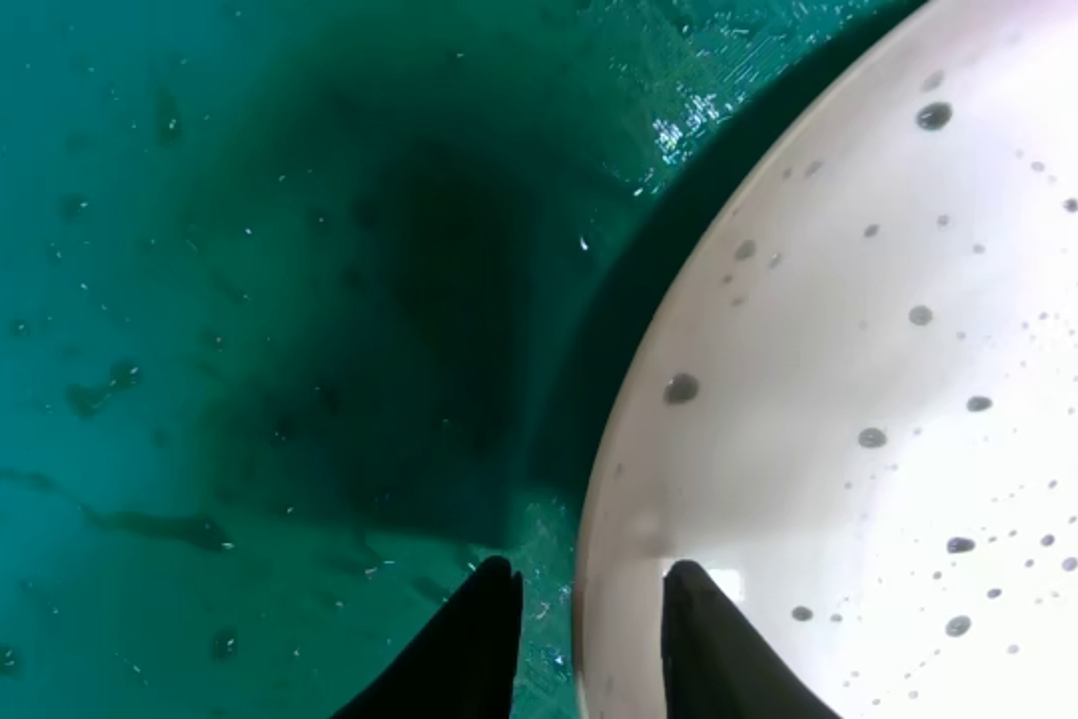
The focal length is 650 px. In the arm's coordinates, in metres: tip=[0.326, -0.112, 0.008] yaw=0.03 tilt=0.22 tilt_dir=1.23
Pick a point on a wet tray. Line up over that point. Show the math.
Wet tray: pixel (192, 300)
Where the gripper would land: (582, 561)
Error right in the picture ≈ -0.056 m
Error up in the picture ≈ 0.041 m
Picture right, in the arm's axes = (cos(yaw), sin(yaw)) = (cos(0.03), sin(0.03)) = (1.000, 0.030)
Picture up, in the arm's axes = (-sin(yaw), cos(yaw)) = (-0.030, 1.000)
Move = error right × picture right + error up × picture up = -0.056 × (1.000, 0.030) + 0.041 × (-0.030, 1.000) = (-0.057, 0.039) m
Target = tip + move = (0.326, -0.112) + (-0.057, 0.039) = (0.269, -0.073) m
Length of the move = √((-0.057)² + 0.039²) = 0.069 m
Lined up before moving (within 0.02 m)? 0.069 ≥ 0.02, so no
